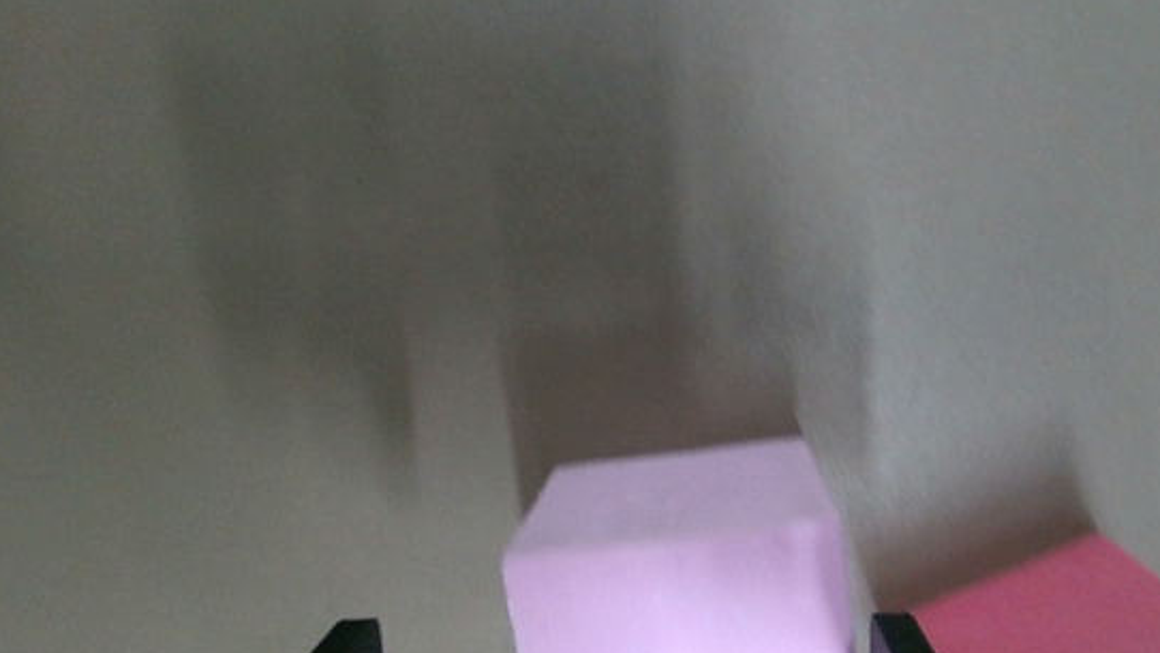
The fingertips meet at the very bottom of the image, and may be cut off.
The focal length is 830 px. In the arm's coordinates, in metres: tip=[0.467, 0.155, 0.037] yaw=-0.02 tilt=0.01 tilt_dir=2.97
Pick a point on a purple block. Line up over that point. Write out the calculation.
Purple block: pixel (675, 579)
Spot straight below the gripper: (629, 626)
Offset right in the image: about 0.010 m
Offset up in the image: about 0.018 m
Image right, in the arm's axes = (cos(yaw), sin(yaw)) = (cos(-0.02), sin(-0.02)) = (1.000, -0.020)
Image up, in the arm's axes = (-sin(yaw), cos(yaw)) = (0.020, 1.000)
Move = offset right * image right + offset up * image up = 0.010 * (1.000, -0.020) + 0.018 * (0.020, 1.000) = (0.010, 0.018) m
New position = tip + move = (0.467, 0.155) + (0.010, 0.018) = (0.477, 0.173) m
Distance to move = sqrt(0.010^2 + 0.018^2) = 0.021 m
Lined up before moving (within 0.02 m)? 0.021 >= 0.02, so no
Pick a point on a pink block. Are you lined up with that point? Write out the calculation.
Pink block: pixel (1079, 641)
Spot straight below the gripper: (629, 626)
Offset right in the image: about 0.093 m
Offset up in the image: about -0.009 m
Image right, in the arm's axes = (cos(yaw), sin(yaw)) = (cos(-0.02), sin(-0.02)) = (1.000, -0.020)
Image up, in the arm's axes = (-sin(yaw), cos(yaw)) = (0.020, 1.000)
Move = offset right * image right + offset up * image up = 0.093 * (1.000, -0.020) + (-0.009) * (0.020, 1.000) = (0.093, -0.011) m
New position = tip + move = (0.467, 0.155) + (0.093, -0.011) = (0.560, 0.144) m
Distance to move = sqrt(0.093^2 + (-0.011)^2) = 0.094 m
Lined up (within 0.02 m)? 0.094 >= 0.02, so no
